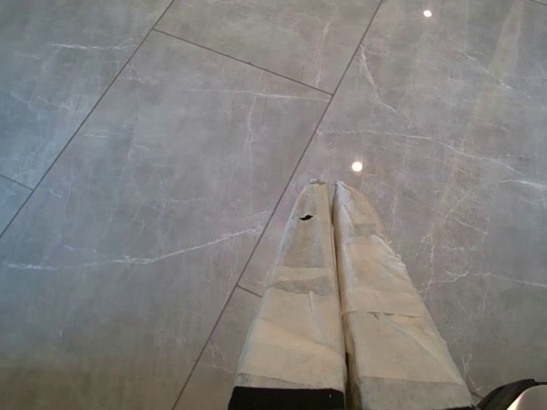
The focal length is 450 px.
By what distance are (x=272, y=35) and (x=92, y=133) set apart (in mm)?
418

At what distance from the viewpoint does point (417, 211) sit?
0.79 m

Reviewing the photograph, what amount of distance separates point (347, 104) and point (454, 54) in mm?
259

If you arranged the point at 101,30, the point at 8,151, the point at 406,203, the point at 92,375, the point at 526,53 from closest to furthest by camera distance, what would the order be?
the point at 92,375 → the point at 406,203 → the point at 8,151 → the point at 526,53 → the point at 101,30

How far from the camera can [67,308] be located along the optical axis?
2.416ft

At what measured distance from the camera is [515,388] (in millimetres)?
434

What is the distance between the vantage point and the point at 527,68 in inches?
35.74

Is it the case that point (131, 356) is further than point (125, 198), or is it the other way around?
point (125, 198)

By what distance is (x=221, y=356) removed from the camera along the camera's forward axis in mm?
696

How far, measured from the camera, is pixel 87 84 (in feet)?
3.03

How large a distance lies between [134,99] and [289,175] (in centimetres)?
34.9

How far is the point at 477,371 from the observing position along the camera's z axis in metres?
0.68

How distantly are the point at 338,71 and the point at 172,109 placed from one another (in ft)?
1.11

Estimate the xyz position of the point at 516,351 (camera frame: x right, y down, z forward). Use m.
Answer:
(0.382, 0.230, 0.685)

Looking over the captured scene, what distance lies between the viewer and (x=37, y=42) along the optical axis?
3.203ft

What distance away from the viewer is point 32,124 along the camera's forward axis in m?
0.89

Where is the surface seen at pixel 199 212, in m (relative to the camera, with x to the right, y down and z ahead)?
(-0.127, 0.015, 0.799)

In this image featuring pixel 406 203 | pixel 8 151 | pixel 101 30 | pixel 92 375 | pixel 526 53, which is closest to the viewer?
pixel 92 375

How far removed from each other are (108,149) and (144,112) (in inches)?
3.93

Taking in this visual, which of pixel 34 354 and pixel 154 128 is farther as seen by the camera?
pixel 154 128

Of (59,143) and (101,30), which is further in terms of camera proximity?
(101,30)

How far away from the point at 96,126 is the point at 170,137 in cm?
14.6

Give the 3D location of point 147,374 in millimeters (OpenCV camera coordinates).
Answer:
(-193, 261, 690)
